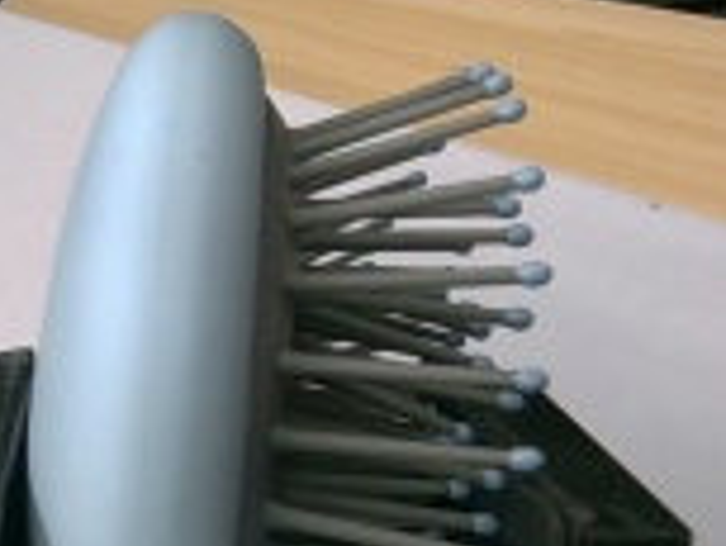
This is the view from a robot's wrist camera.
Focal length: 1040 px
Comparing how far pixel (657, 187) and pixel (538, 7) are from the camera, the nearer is pixel (657, 187).
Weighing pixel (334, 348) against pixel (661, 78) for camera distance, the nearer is pixel (334, 348).
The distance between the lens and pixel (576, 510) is 3.1 inches.
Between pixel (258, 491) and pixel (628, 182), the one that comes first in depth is pixel (258, 491).
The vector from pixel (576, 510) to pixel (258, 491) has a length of 0.9 inches.
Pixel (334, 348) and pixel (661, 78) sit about 12.8 inches from each other.
